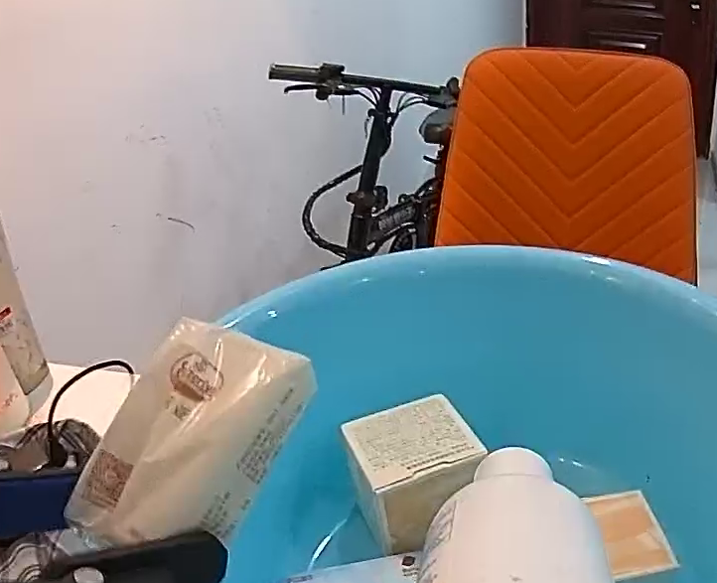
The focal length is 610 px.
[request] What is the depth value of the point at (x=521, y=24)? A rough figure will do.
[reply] I'd estimate 134 in.
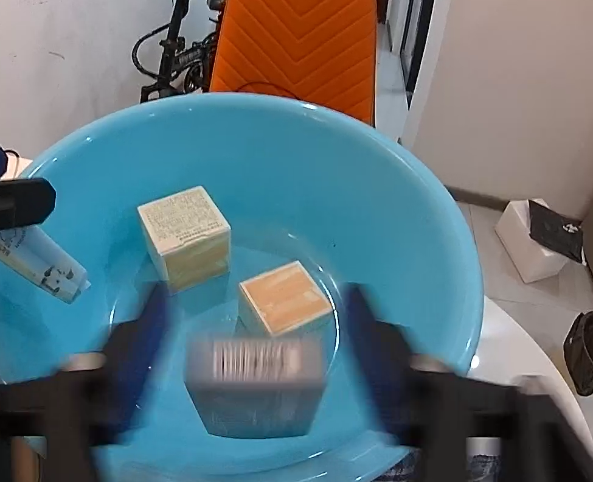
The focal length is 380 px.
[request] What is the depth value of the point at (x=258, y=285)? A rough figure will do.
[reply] I'd estimate 10 in.
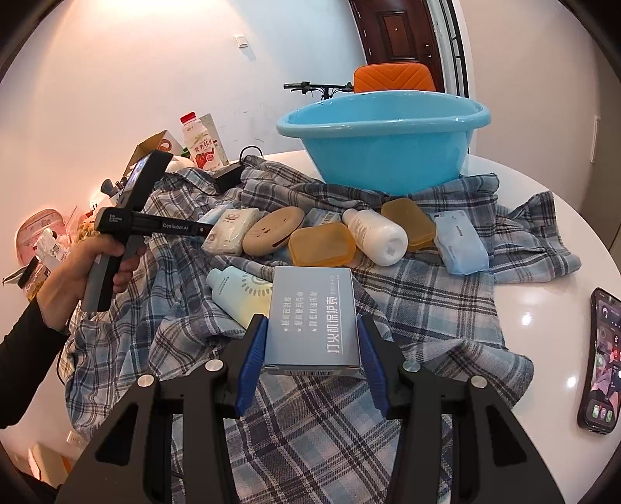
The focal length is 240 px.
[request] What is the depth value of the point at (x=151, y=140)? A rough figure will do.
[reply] I'd estimate 21 in.
